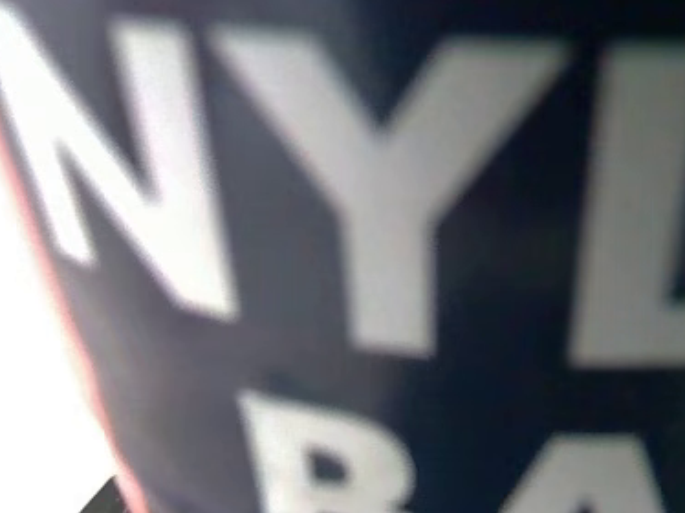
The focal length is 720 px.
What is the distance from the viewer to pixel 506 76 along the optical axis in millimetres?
33

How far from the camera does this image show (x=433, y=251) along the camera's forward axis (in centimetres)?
3.8

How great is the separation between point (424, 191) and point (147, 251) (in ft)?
0.059

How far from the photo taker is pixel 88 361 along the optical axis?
0.054 m

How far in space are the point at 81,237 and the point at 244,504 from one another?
0.071ft

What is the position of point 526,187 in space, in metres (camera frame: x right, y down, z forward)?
(0.009, -0.003, 0.035)

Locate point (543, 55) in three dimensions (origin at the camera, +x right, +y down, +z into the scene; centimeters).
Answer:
(0.9, -0.9, 3.3)

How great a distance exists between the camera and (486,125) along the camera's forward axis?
3.5cm

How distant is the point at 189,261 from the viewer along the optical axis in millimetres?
43

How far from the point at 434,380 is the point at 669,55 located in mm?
21

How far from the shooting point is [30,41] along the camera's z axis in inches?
1.65

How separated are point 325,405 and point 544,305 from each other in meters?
0.015

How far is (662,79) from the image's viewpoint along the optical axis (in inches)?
1.26

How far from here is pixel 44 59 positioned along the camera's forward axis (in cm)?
4.2

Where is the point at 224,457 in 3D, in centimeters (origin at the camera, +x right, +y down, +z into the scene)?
(-0.8, 1.4, 5.0)

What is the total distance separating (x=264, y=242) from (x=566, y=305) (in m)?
0.017

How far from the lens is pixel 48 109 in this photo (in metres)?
0.044
